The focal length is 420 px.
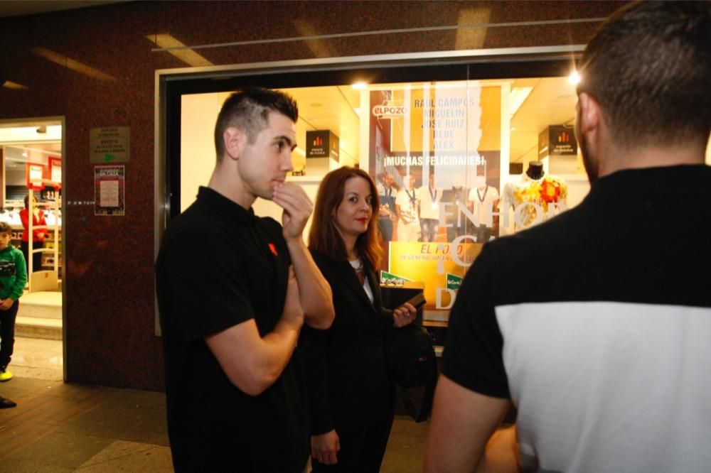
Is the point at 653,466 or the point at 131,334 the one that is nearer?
the point at 653,466

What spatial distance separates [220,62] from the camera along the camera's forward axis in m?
3.67

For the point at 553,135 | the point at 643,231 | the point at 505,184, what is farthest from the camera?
the point at 553,135

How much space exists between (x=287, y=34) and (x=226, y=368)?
3156 mm

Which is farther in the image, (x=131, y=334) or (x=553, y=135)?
(x=553, y=135)

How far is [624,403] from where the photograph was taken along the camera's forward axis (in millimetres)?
683

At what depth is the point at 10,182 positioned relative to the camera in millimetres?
10664

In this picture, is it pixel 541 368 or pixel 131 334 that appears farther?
pixel 131 334

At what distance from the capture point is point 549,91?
4590 millimetres

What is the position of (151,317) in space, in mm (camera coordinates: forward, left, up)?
(3867, 1863, -738)

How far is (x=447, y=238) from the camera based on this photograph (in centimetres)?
361

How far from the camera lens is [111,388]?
3.96 metres

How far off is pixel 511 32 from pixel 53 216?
927 cm

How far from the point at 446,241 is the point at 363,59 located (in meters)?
1.64

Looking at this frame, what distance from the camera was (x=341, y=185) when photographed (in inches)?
88.6

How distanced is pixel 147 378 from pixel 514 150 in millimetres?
5615

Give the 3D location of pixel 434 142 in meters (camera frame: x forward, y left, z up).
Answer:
(3.63, -0.68, 0.81)

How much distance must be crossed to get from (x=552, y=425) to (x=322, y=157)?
687 cm

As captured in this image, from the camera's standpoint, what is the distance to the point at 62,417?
3404mm

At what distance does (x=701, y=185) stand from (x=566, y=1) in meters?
3.23

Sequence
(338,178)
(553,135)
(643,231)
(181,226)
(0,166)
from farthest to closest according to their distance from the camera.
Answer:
(0,166) > (553,135) > (338,178) > (181,226) > (643,231)

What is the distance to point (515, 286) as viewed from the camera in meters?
0.70

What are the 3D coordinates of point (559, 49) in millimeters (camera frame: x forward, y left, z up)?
(3156, -1521, 1399)
